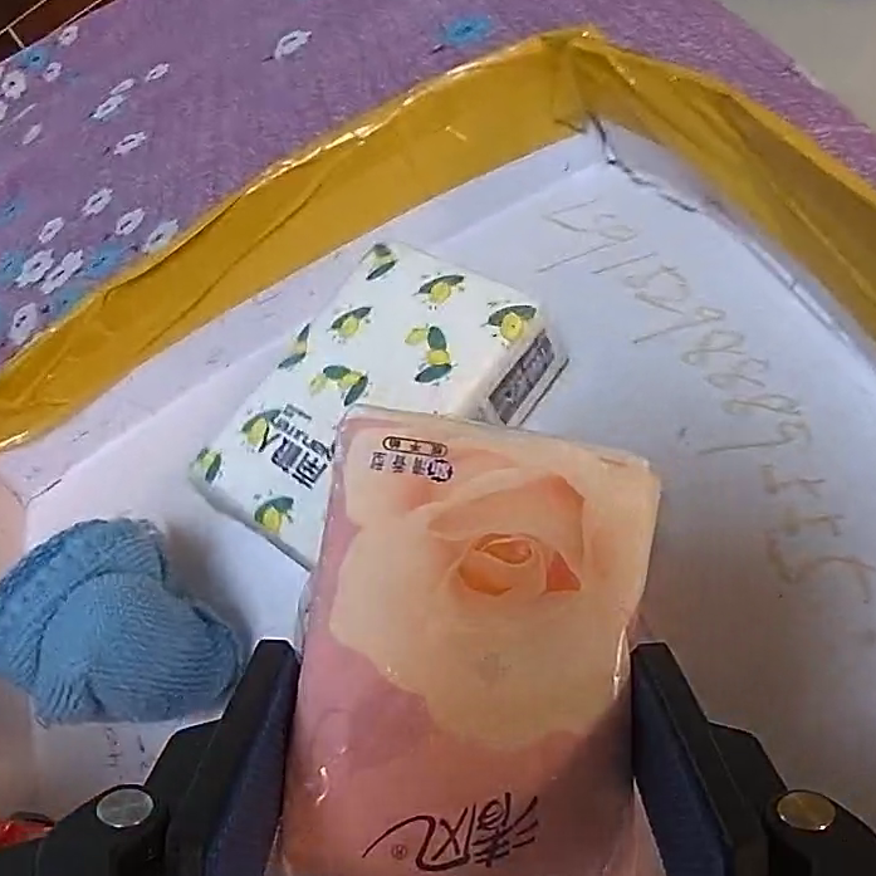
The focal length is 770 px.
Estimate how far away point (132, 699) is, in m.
0.13
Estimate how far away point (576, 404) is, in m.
0.17
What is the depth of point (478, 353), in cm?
15.3
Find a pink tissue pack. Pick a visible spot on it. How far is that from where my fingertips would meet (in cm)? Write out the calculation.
Where the fingertips would meet: pixel (459, 669), depth ≈ 12.9 cm
Pink tissue pack: pixel (463, 732), depth ≈ 10.4 cm
Ahead = object depth − fingertip depth = 10.4 − 12.9 = -2.5 cm
Right of the fingertips ≈ 0.0 cm
Down from the fingertips ≈ 0.2 cm
Straight-line distance = √(ahead² + right² + down²) = √((-2.5)² + 0.0² + 0.2²) = 2.5 cm
